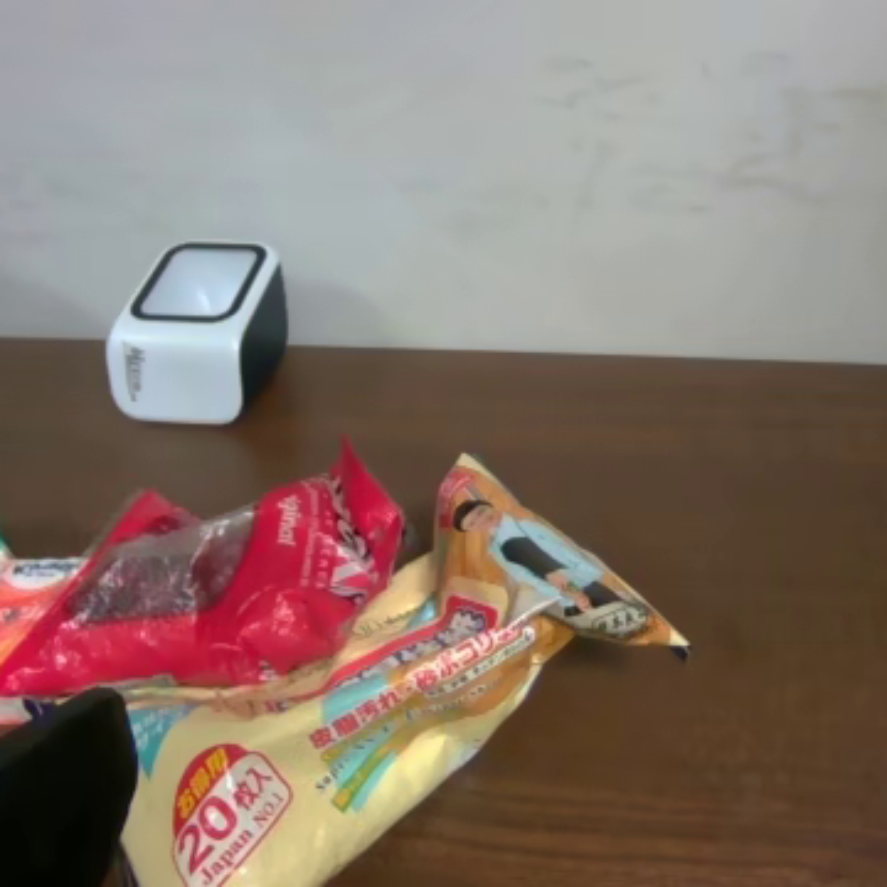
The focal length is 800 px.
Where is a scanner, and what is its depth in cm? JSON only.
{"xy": [198, 333], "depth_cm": 49.7}
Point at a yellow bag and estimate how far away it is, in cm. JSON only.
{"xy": [380, 715], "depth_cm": 25.2}
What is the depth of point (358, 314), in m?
0.62
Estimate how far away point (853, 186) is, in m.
0.55
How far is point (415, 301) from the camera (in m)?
0.61
